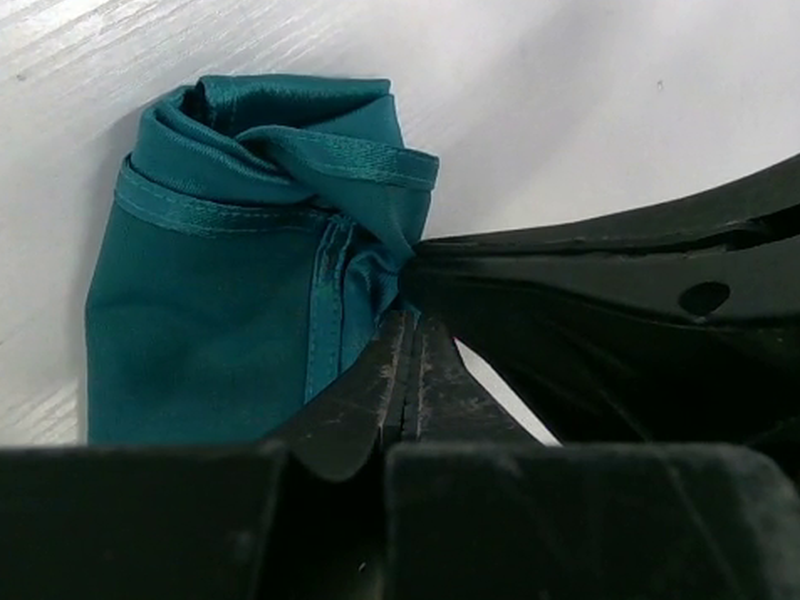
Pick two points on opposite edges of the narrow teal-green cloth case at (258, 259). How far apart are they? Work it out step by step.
True size: about 7.1 cm
Edge pixels: (99, 259), (405, 259)
Apparent size = 405 - 99 = 306 px
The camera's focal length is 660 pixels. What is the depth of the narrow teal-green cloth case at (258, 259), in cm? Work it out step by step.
Depth = focal length * true size / apparent size = 660 * 7.1 / 306 = 15.3 cm
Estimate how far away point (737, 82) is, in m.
0.317
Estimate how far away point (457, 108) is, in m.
0.216
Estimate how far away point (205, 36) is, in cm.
16.3
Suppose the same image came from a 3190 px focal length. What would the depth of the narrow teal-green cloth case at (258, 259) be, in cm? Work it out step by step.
Depth = focal length * true size / apparent size = 3190 * 7.1 / 306 = 74.0 cm
